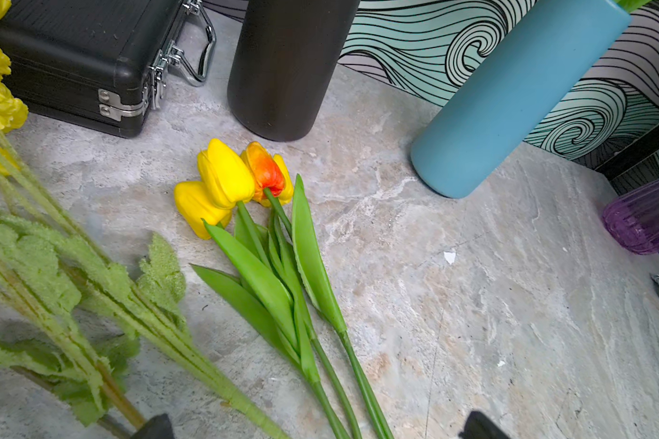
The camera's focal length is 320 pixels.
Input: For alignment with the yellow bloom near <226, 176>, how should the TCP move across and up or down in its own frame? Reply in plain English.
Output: Go 6.3 cm left and 2.6 cm up.
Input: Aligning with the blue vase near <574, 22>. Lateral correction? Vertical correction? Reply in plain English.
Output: Go 22.3 cm right and 12.3 cm up.
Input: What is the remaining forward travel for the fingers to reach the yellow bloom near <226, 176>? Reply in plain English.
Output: It's 15.7 cm.
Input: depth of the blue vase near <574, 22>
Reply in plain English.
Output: The camera is 27.6 cm from the blue vase near <574, 22>.
